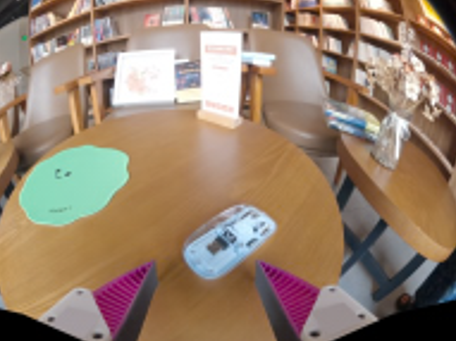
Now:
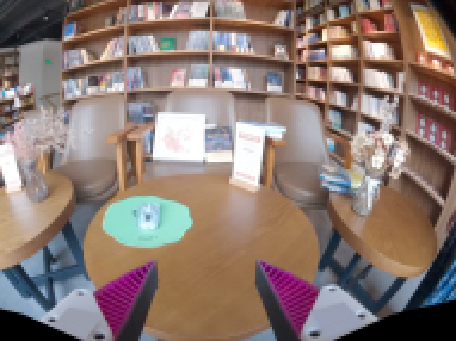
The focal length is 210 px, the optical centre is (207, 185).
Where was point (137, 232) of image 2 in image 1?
[50, 202]
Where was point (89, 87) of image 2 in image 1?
[57, 47]
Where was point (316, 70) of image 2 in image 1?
[307, 17]
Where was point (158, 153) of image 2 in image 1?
[120, 98]
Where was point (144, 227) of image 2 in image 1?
[60, 194]
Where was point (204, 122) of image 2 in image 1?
[173, 57]
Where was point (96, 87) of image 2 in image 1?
[65, 45]
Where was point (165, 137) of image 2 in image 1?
[128, 78]
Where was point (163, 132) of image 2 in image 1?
[125, 73]
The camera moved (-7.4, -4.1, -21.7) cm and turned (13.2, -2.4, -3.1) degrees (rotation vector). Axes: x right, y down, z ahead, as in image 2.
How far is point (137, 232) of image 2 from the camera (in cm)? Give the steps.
In image 1: (50, 202)
Lens distortion: too large to triangulate
Depth ≈ 48.6 cm
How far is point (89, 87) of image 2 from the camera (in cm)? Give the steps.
In image 1: (57, 47)
Lens distortion: too large to triangulate
Depth ≈ 186.5 cm
